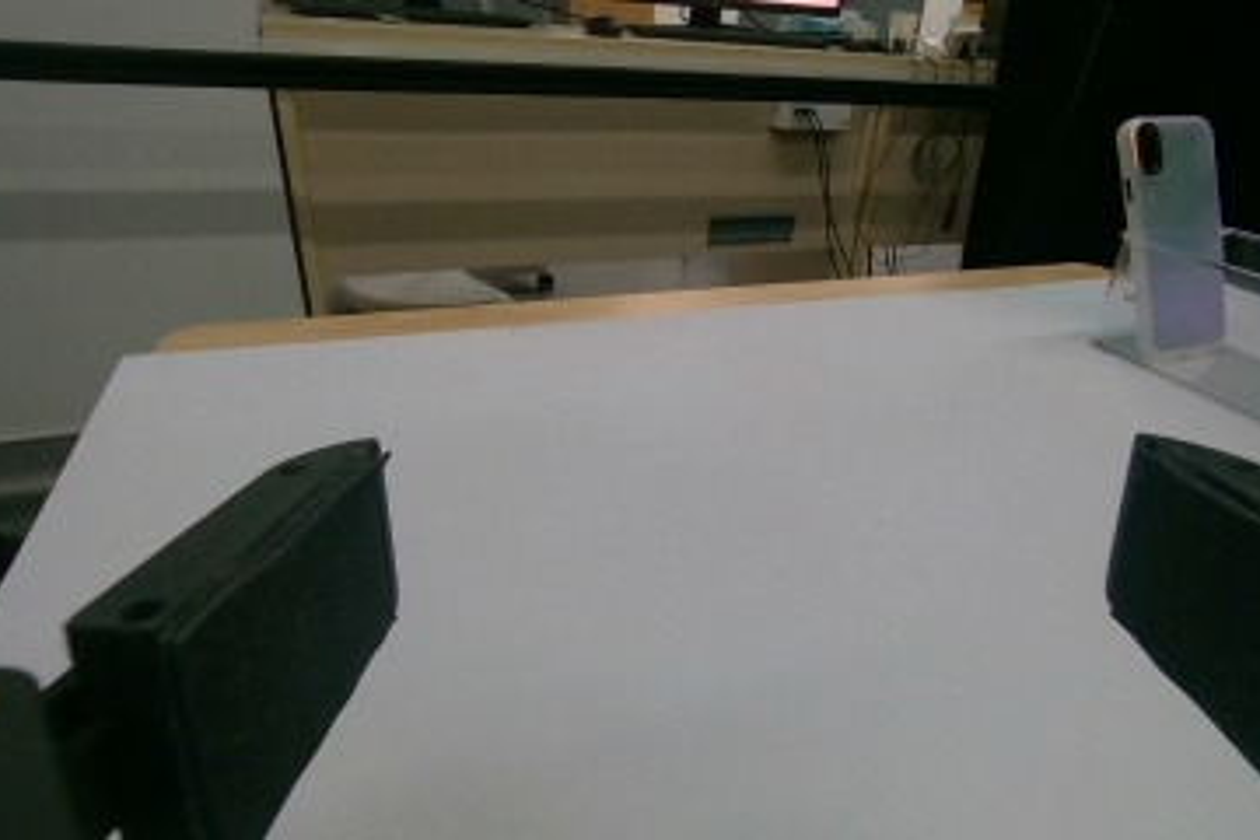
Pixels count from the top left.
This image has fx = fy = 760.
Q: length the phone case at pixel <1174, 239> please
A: approx. 14.9 centimetres
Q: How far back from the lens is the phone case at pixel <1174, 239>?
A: approx. 46.4 centimetres
